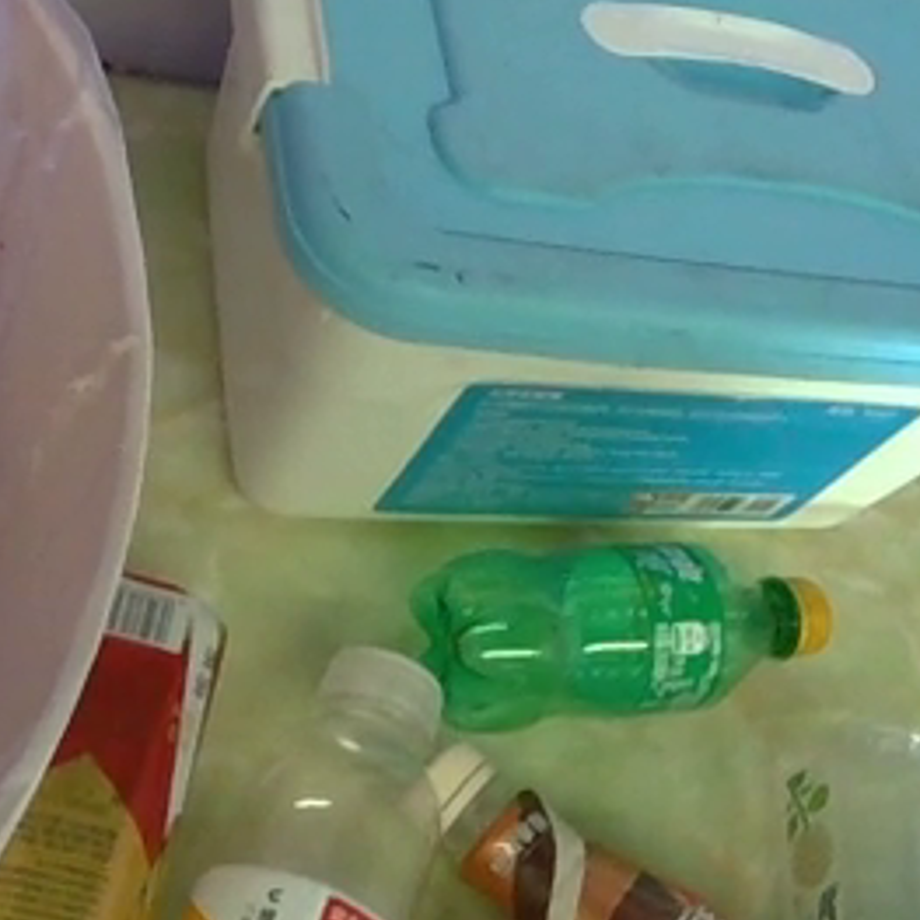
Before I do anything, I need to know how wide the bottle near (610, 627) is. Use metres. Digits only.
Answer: 0.056
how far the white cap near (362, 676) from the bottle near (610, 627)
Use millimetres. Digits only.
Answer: 87
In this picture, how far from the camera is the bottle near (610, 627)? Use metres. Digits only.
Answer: 0.469
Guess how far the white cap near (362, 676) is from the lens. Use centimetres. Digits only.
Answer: 45.1
